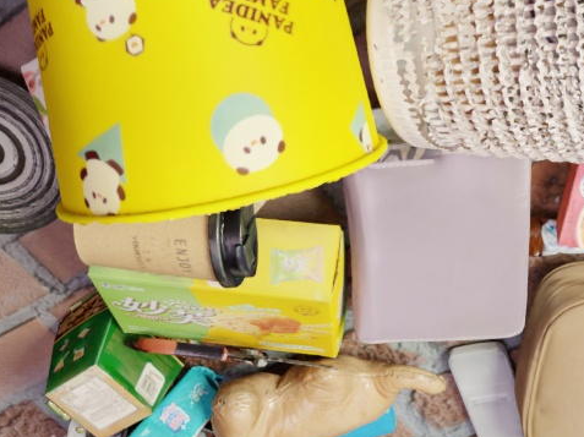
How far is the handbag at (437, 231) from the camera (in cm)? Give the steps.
Edge pixels: (432, 149), (432, 342)
True size parallel to the image plane ≈ 15.6 cm
Apparent size = 342 - 149 = 193 px
Focal length ≈ 1120 px
Distance from the camera = focal length · true size / apparent size = 1120 · 15.6 / 193 = 90.5 cm
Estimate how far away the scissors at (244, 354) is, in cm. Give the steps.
Edge pixels: (132, 343), (332, 367)
True size parallel to the image plane ≈ 18.3 cm
Apparent size = √((332 - 132)² + (367 - 343)²) = 201 px
Distance from the camera = focal length · true size / apparent size = 1120 · 18.3 / 201 = 102.0 cm
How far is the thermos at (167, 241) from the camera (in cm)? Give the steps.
Edge pixels: (80, 259), (258, 239)
True size parallel to the image plane ≈ 14.0 cm
Apparent size = √((258 - 80)² + (259 - 239)²) = 179 px
Distance from the camera = focal length · true size / apparent size = 1120 · 14.0 / 179 = 87.6 cm
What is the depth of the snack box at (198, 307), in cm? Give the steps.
Edge pixels: (88, 270), (344, 299)
True size parallel to the image plane ≈ 22.6 cm
Apparent size = √((344 - 88)² + (299 - 270)²) = 258 px
Distance from the camera = focal length · true size / apparent size = 1120 · 22.6 / 258 = 98.1 cm
